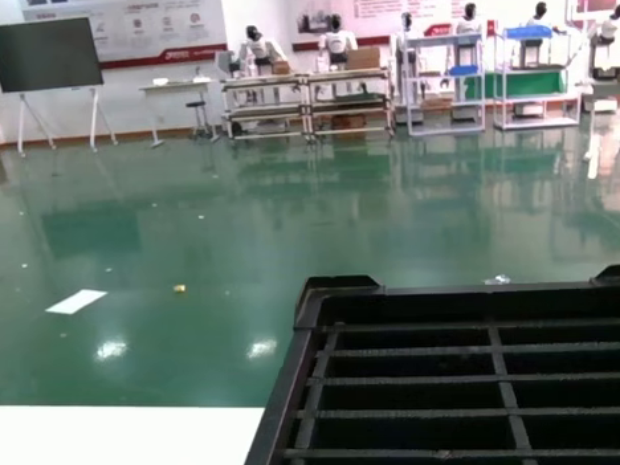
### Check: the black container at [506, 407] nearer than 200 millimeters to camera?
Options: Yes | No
No

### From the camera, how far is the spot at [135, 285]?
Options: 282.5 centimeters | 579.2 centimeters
282.5 centimeters

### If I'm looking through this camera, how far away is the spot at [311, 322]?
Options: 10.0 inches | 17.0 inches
17.0 inches

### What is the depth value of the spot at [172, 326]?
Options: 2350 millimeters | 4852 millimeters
2350 millimeters

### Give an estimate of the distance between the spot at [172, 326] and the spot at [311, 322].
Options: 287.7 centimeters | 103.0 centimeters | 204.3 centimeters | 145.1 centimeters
204.3 centimeters

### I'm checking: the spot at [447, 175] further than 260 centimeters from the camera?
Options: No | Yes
Yes

